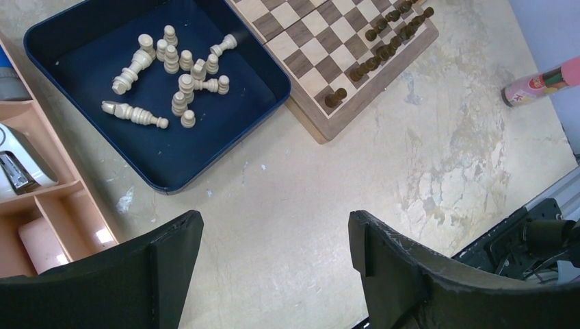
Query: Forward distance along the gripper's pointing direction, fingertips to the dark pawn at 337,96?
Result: 221 mm along the approach axis.
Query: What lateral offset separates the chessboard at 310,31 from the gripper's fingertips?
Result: 30 mm right or so.
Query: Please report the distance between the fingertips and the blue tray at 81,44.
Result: My estimate: 310 mm.
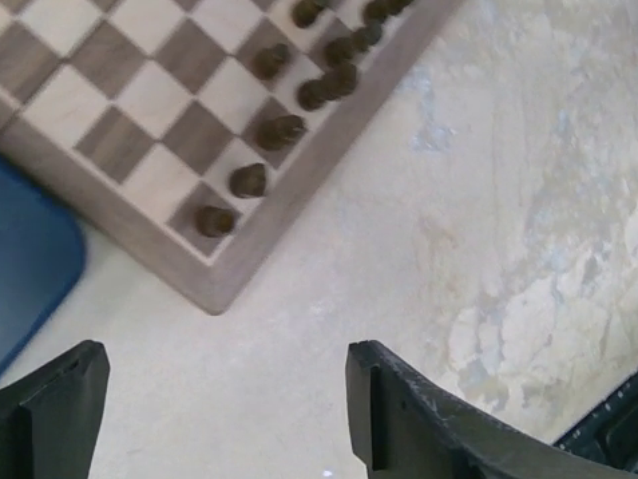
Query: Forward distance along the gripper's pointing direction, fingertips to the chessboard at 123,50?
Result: 191 mm along the approach axis.
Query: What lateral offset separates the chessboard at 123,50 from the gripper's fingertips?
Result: 63 mm left or so.
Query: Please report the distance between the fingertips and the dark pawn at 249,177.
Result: My estimate: 160 mm.
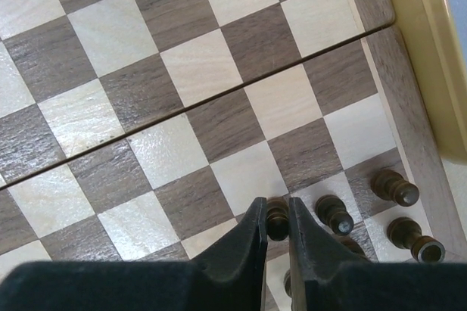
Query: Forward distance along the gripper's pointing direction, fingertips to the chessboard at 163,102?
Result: 41 mm along the approach axis.
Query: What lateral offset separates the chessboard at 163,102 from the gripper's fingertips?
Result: 55 mm left or so.
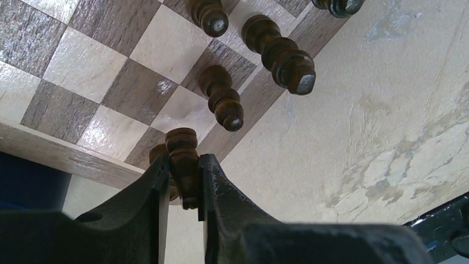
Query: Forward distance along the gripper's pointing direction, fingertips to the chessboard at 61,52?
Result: 30 mm along the approach axis.
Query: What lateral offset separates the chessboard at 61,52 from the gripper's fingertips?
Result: 59 mm left or so.
